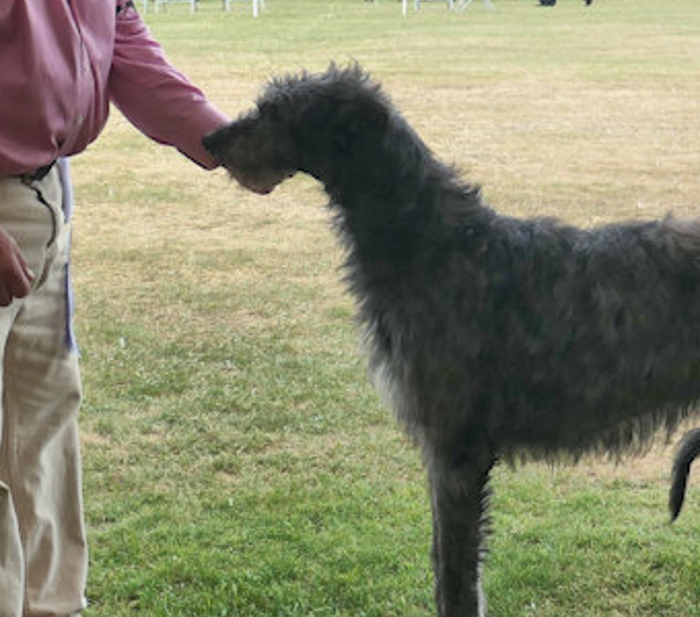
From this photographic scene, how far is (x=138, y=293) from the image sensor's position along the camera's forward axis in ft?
24.4

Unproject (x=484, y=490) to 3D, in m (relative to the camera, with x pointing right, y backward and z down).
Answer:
(0.33, -3.46, 0.45)

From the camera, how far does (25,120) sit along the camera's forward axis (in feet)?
10.1

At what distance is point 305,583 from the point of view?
4173mm

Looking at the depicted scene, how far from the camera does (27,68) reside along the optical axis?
300 centimetres

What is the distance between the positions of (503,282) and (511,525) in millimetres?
1404

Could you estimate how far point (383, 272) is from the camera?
11.2 feet

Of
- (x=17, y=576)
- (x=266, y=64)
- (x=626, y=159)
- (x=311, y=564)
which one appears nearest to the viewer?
(x=17, y=576)

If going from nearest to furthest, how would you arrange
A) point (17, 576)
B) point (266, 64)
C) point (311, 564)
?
point (17, 576) → point (311, 564) → point (266, 64)

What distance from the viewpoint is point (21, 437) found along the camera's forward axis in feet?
11.4

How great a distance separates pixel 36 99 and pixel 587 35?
59.5 feet

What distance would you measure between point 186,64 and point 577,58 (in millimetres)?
4872

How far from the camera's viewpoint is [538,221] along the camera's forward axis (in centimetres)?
355

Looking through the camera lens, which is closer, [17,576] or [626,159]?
[17,576]

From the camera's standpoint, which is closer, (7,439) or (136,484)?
(7,439)

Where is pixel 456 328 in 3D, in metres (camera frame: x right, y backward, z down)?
(0.26, -3.37, 0.05)

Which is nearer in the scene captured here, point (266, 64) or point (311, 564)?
point (311, 564)

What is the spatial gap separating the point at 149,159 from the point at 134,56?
7805mm

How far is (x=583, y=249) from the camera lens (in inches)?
135

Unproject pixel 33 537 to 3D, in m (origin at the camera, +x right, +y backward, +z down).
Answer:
(-0.78, -3.55, 0.57)

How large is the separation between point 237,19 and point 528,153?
13.7m

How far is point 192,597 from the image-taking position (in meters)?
4.07

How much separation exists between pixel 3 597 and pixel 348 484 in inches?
71.9
